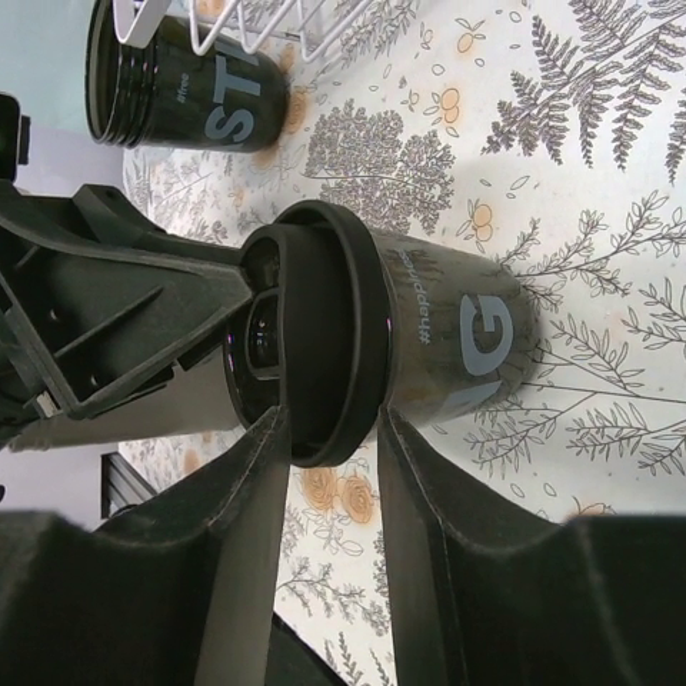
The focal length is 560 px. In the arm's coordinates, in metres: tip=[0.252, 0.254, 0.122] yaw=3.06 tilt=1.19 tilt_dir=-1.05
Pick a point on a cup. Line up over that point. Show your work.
Cup: at (167, 96)
Spot straight below the gripper: (572, 400)
Offset right in the image ≈ -0.194 m
Offset up in the image ≈ 0.163 m
Image right, in the arm's axes = (cos(yaw), sin(yaw)) = (cos(3.06), sin(3.06)) = (-0.997, 0.082)
Image up, in the arm's axes = (-sin(yaw), cos(yaw)) = (-0.082, -0.997)
Move = offset right × image right + offset up × image up = -0.194 × (-0.997, 0.082) + 0.163 × (-0.082, -0.997) = (0.180, -0.178) m
New position = tip + move = (0.252, 0.254) + (0.180, -0.178) = (0.432, 0.076) m
Length of the move = √(0.180² + (-0.178)²) = 0.253 m
Lined up to begin with (within 0.02 m)? 0.253 ≥ 0.02, so no
